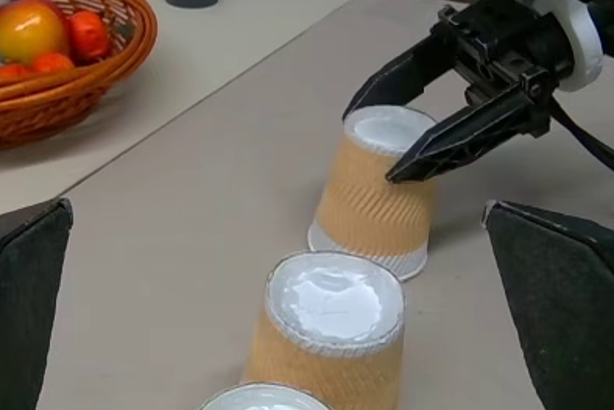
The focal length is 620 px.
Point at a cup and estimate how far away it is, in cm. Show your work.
Position in the image: (371, 219)
Opposite edges: (332, 169), (432, 202)
Span in the image = sqrt((432 - 332)^2 + (202 - 169)^2) = 105 px
Physical span: about 5.6 cm
Depth = focal length * physical span / span in the image = 620 * 5.6 / 105 = 33.1 cm
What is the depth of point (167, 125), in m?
0.479
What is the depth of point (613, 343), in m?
0.071
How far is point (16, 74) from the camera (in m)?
0.436
